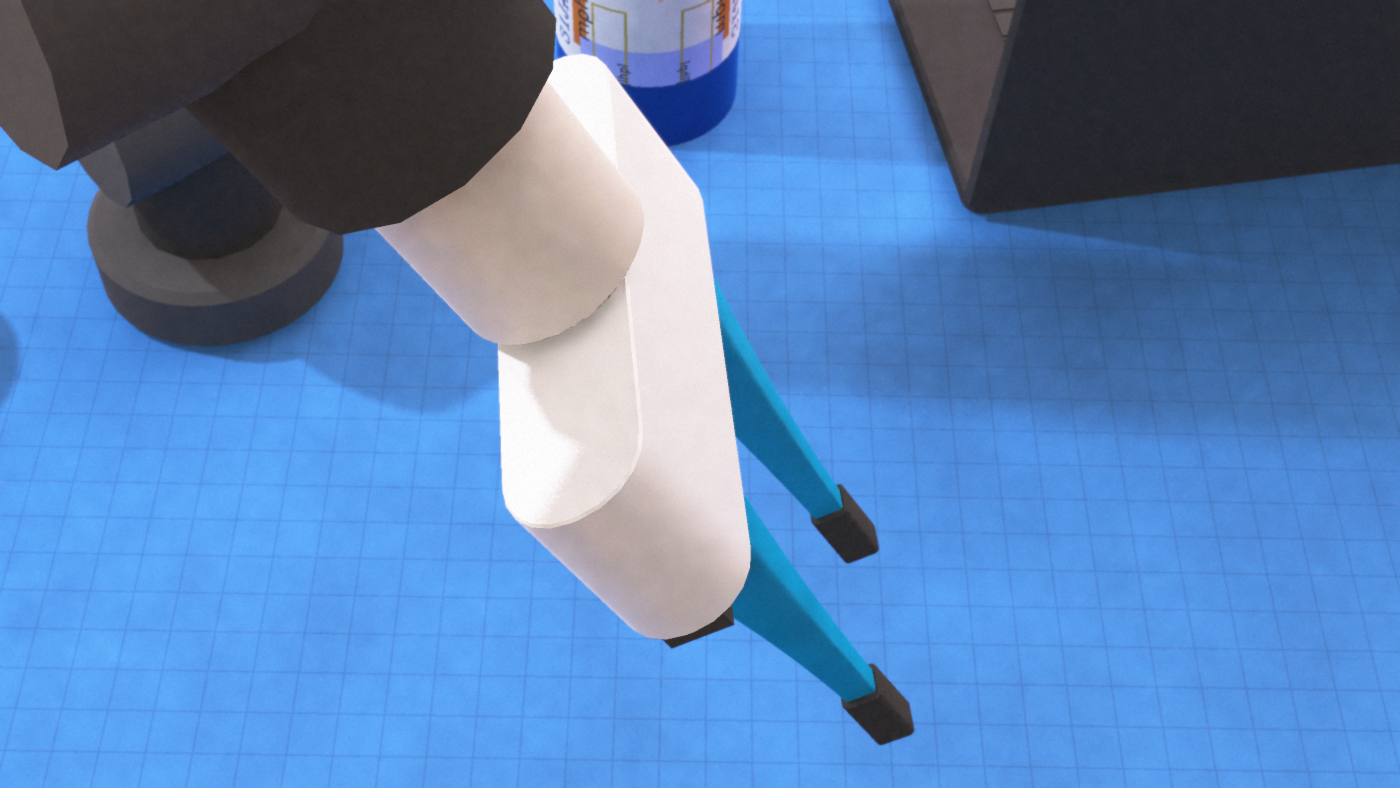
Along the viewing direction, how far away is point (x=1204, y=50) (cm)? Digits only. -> 80.2
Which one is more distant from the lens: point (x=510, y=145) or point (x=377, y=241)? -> point (x=377, y=241)
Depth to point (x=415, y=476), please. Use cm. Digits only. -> 78.3
